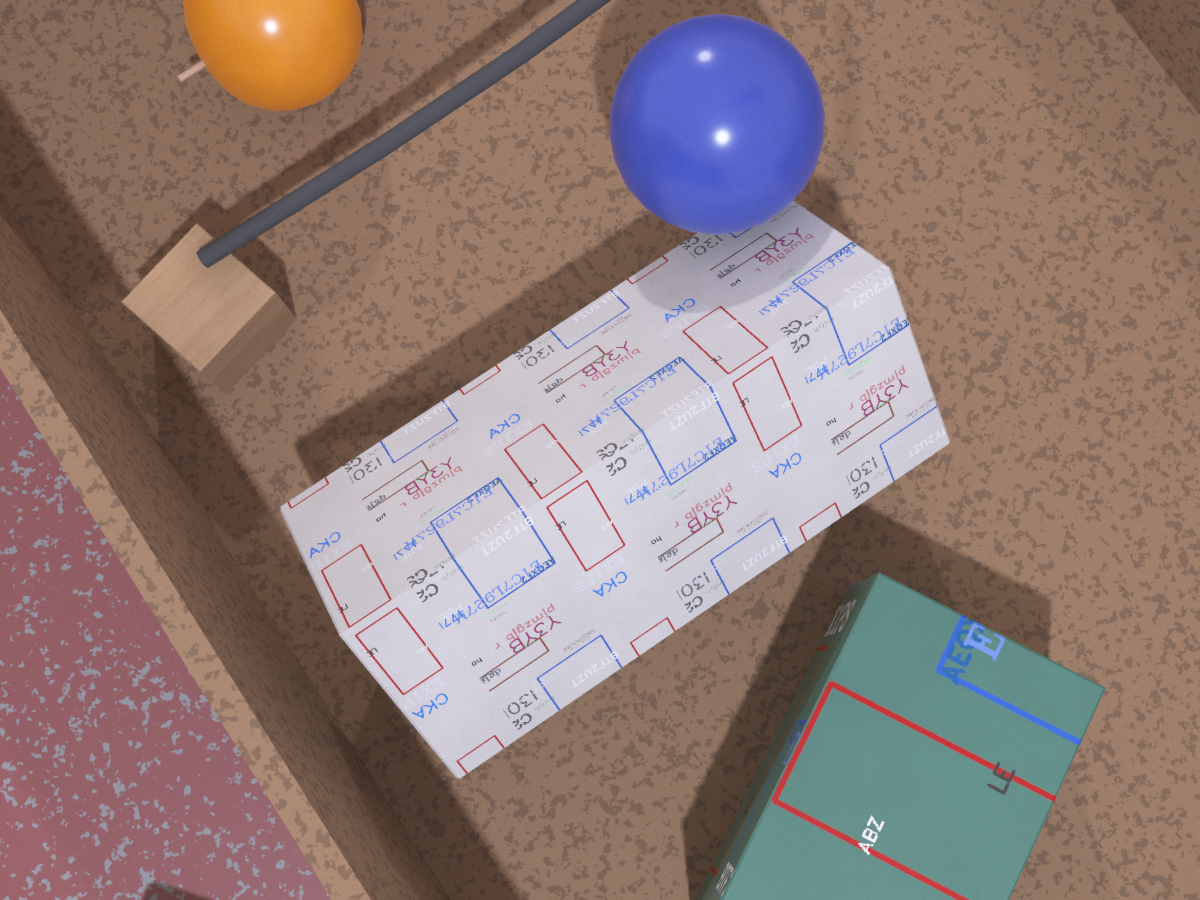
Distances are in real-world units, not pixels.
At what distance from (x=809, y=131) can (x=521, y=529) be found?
0.146 metres

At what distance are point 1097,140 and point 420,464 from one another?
11.11 inches

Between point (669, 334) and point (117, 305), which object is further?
point (117, 305)

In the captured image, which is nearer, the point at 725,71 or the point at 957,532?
the point at 725,71

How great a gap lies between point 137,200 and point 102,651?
0.164 meters

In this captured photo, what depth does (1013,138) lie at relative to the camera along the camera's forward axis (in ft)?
1.820

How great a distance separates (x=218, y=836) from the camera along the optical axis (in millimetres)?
516

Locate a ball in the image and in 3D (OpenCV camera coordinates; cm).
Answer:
[717, 124], at (3.4, -9.4, 43.5)

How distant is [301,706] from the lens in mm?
475

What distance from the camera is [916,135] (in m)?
0.555

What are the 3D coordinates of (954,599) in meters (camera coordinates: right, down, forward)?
(0.124, 0.052, 0.526)

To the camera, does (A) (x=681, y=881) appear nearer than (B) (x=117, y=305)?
Yes

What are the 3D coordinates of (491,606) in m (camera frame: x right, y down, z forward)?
(-0.032, 0.046, 0.441)

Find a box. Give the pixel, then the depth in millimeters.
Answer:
[618, 478], 437 millimeters

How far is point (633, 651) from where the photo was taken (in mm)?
475

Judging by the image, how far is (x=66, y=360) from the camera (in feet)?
1.538

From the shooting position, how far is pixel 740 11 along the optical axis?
563 millimetres

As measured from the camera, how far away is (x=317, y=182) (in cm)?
49.8

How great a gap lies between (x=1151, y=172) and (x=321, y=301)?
30.8 centimetres
